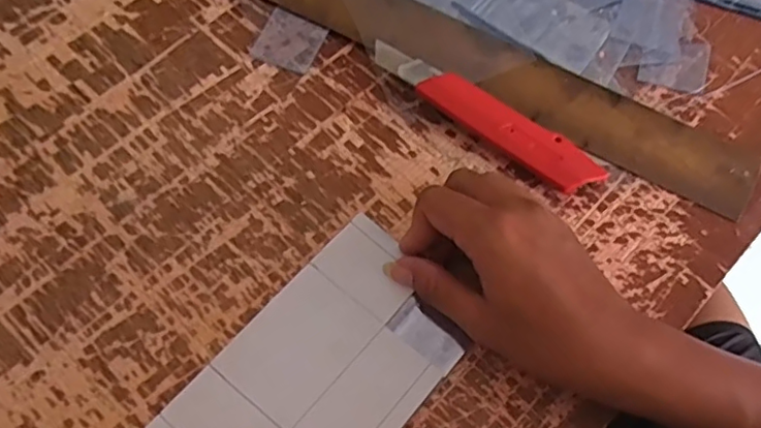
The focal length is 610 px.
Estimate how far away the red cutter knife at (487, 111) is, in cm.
40.3
